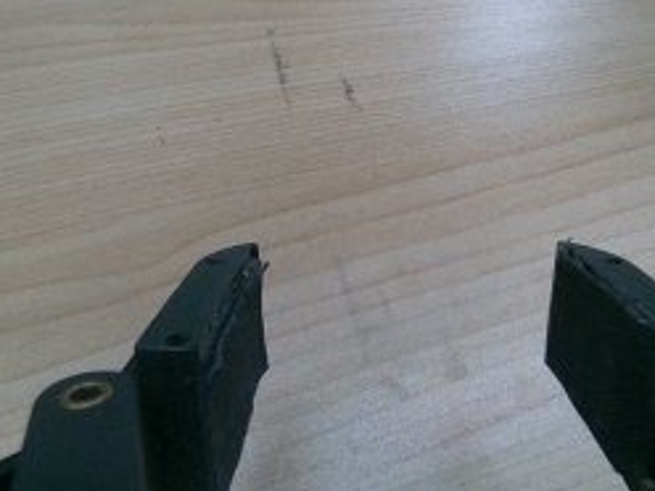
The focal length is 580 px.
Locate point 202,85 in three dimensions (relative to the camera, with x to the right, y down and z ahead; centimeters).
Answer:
(-4.2, -5.4, 19.8)

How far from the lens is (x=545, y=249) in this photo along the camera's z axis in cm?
16.3

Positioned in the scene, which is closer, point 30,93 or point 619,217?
point 619,217

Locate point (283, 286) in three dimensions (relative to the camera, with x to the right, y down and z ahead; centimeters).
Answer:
(-1.2, 1.1, 15.7)

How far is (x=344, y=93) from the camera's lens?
0.20m

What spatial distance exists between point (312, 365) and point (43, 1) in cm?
17.8

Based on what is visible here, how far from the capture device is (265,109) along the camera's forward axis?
0.19 metres

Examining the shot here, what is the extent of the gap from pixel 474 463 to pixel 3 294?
0.13 metres

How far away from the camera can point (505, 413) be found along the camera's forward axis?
0.14 m

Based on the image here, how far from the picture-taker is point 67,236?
167 mm

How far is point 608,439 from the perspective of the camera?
84 millimetres

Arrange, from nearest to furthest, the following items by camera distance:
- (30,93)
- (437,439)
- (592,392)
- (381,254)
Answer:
(592,392), (437,439), (381,254), (30,93)

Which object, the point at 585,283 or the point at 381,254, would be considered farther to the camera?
the point at 381,254

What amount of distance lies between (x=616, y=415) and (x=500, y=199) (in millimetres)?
99

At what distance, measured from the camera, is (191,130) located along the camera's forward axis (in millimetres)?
188

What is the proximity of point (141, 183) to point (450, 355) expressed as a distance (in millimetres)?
104

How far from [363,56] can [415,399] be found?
124mm

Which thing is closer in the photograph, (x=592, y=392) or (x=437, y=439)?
(x=592, y=392)

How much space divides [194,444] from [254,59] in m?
0.16

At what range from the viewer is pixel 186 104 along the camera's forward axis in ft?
0.64

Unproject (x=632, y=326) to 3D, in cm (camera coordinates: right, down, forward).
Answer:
(4.2, 1.1, 7.7)

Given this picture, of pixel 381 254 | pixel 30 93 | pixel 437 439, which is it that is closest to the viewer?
pixel 437 439

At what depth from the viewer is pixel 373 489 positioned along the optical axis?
129 millimetres
